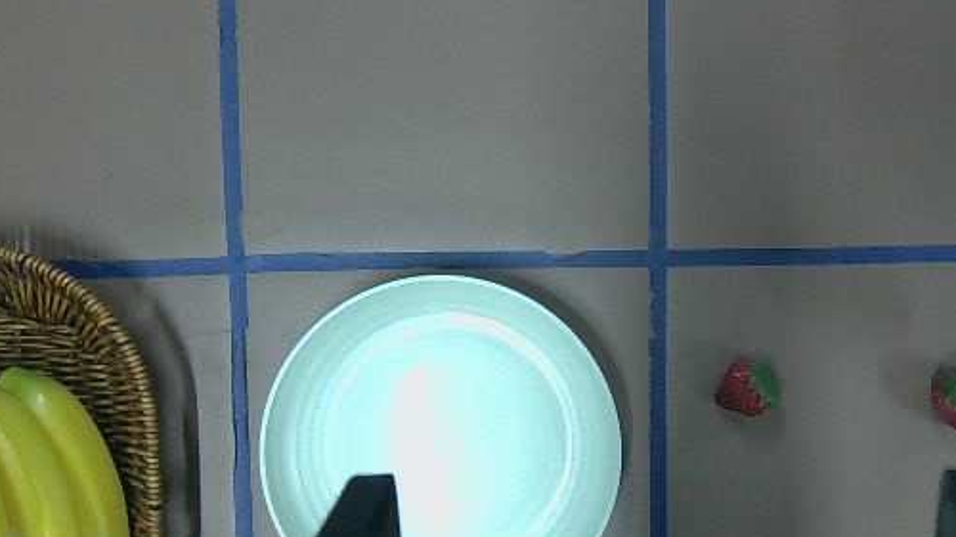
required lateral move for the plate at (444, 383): Left.
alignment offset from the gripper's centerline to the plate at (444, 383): Left by 10.8 cm and down by 8.8 cm.
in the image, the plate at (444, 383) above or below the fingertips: Above.
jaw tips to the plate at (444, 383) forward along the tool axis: 33.1 cm.
